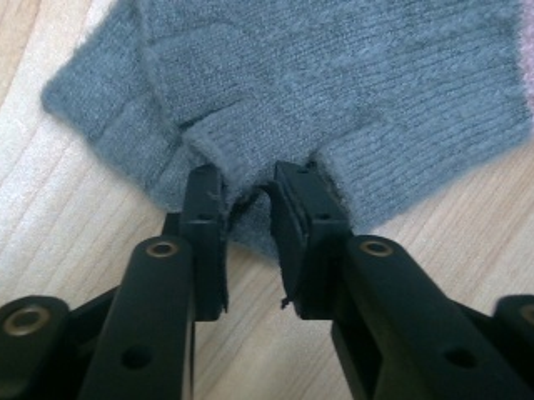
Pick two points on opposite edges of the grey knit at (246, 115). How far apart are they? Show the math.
True size ≈ 14.1 cm
Edge pixels: (55, 115), (528, 115)
Size in the image = 528 - 55 = 473 px
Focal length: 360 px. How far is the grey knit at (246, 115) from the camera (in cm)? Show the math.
Distance = focal length × true size / size in the image = 360 × 14.1 / 473 = 10.7 cm
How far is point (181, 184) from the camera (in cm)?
10.2
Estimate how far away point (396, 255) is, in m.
0.07
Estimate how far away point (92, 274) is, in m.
0.11
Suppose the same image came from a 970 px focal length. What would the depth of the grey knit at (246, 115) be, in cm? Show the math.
Distance = focal length × true size / size in the image = 970 × 14.1 / 473 = 28.9 cm
